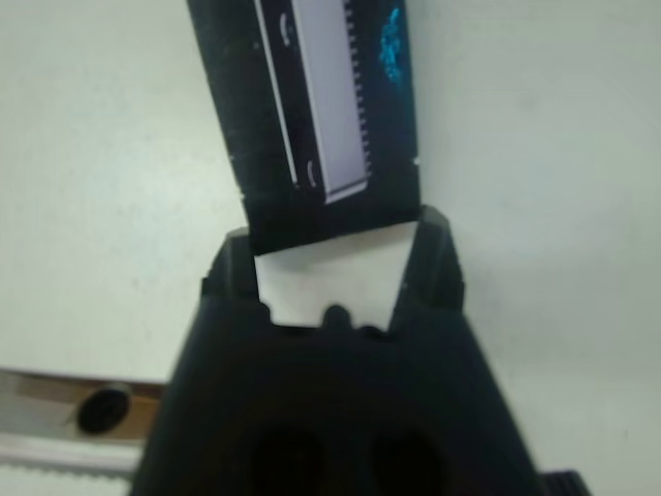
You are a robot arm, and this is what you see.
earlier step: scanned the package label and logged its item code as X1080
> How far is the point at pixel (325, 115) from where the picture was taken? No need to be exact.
Approximately 9 cm.
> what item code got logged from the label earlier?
the item code logged was X1080.
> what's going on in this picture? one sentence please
a black gripper is positioned around the end of a dark printed box or card with a pale strip on it, over a whitish surface.
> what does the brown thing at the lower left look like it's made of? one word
cardboard
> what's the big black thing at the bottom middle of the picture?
the robot's gripper
